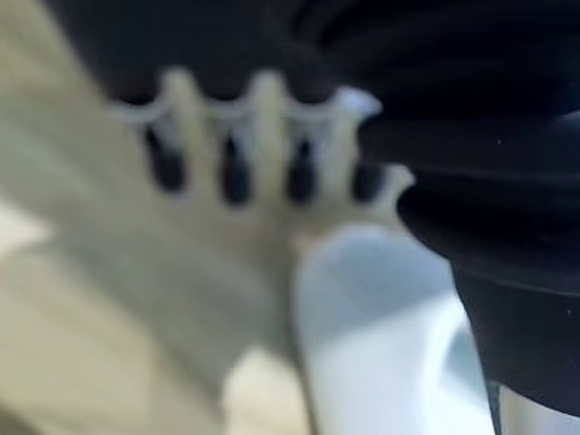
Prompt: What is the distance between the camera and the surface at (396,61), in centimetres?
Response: It's 6.5cm away.

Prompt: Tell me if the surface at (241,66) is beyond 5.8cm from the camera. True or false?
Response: true

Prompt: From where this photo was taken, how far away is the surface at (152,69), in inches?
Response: Roughly 4.0in.

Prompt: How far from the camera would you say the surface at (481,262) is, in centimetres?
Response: Depth: 6.5cm.

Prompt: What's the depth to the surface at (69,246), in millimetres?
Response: Estimated at 168mm.

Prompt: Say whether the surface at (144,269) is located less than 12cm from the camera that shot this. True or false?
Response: false

